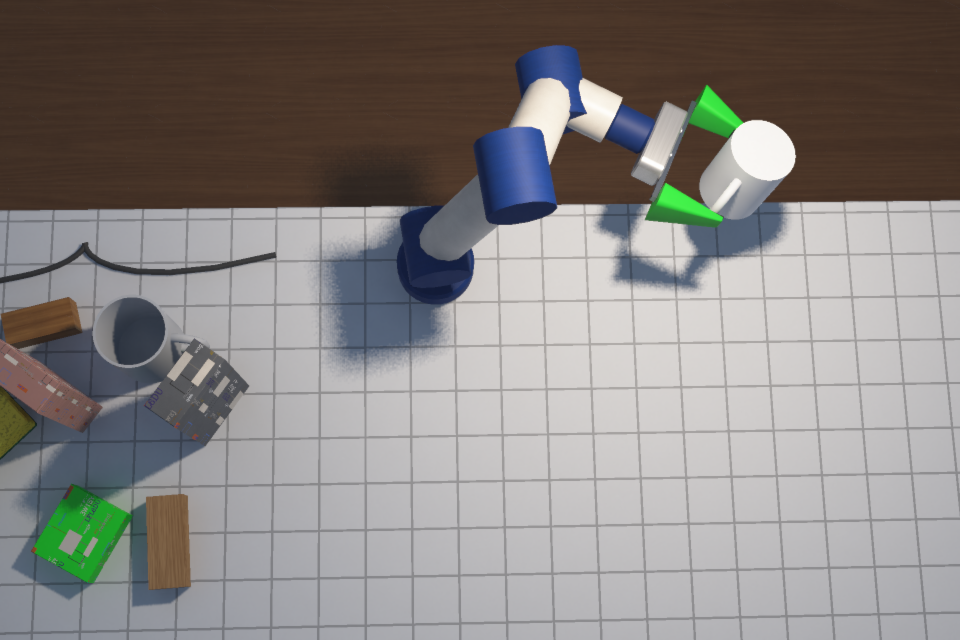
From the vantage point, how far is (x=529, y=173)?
46.76 inches

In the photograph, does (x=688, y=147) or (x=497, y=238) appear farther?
(x=688, y=147)

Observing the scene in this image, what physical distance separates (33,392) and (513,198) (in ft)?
1.76

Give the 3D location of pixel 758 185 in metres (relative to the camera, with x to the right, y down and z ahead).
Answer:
(0.292, -0.141, 1.331)

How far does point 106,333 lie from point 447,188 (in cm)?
92.8

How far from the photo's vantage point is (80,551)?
1.40 meters

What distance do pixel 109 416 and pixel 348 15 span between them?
1.09 meters

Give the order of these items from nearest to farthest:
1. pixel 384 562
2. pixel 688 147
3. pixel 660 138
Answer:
pixel 660 138 < pixel 384 562 < pixel 688 147

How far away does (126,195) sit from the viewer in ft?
7.29

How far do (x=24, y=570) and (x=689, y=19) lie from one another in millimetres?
1516

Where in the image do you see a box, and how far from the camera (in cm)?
[198, 393], 129.8 cm

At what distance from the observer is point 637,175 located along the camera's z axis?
1353 millimetres

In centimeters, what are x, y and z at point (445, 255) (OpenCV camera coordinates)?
(-3.7, -7.0, 136.9)

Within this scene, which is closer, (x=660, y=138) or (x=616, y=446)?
(x=660, y=138)

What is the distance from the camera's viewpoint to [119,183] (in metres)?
2.23

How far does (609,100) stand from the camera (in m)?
1.34

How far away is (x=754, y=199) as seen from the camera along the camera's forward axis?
1.36 m

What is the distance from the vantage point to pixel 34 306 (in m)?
1.46
